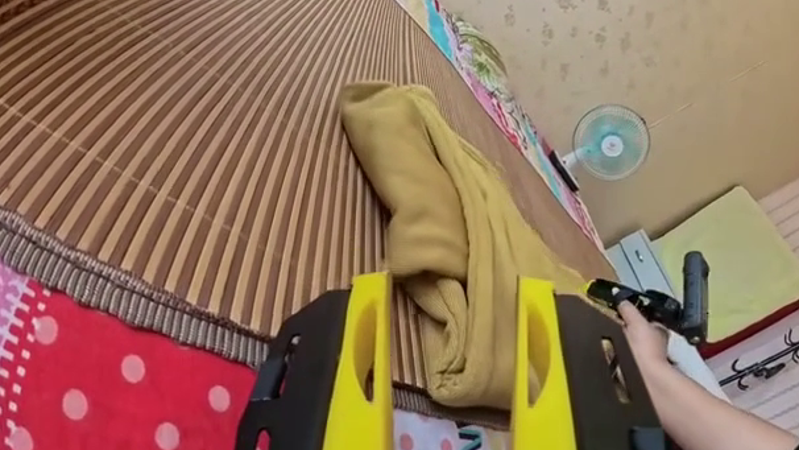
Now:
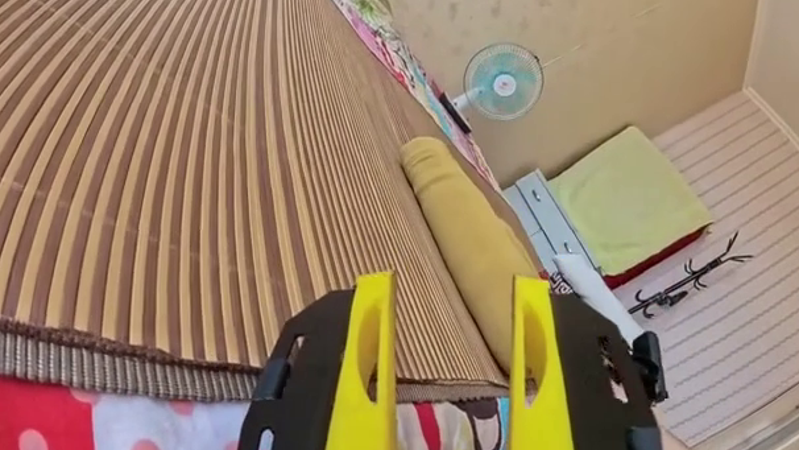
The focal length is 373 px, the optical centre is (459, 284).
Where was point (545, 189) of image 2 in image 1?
[648, 249]
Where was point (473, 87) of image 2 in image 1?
[582, 147]
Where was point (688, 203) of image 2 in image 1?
[792, 271]
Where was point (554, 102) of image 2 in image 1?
[660, 162]
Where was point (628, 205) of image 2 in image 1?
[730, 270]
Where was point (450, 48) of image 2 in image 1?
[560, 108]
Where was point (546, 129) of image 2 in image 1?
[652, 190]
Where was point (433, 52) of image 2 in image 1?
[544, 112]
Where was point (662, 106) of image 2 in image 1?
[767, 167]
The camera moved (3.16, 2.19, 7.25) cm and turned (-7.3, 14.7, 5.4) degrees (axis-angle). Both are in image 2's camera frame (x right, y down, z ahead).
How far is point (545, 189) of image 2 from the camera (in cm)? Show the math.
Match in image 1: (648, 249)
Lens distortion: too large to triangulate
Depth ≈ 324.4 cm
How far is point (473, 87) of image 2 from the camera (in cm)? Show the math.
Match in image 1: (582, 147)
Lens distortion: too large to triangulate
Depth ≈ 208.8 cm
